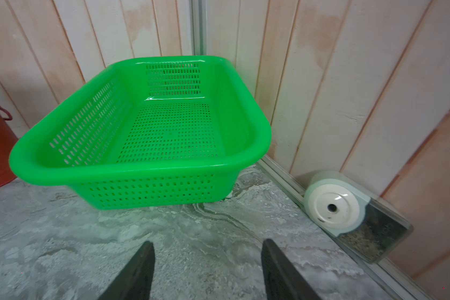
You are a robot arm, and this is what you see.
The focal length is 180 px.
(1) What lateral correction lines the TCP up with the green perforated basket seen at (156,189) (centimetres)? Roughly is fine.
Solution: 6 centimetres to the left
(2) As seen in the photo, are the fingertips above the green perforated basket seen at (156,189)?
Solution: no
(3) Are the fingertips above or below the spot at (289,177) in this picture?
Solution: below
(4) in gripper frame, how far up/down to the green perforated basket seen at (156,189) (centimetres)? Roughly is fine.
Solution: 4 centimetres down
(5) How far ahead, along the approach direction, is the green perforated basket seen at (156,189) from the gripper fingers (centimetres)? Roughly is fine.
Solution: 10 centimetres
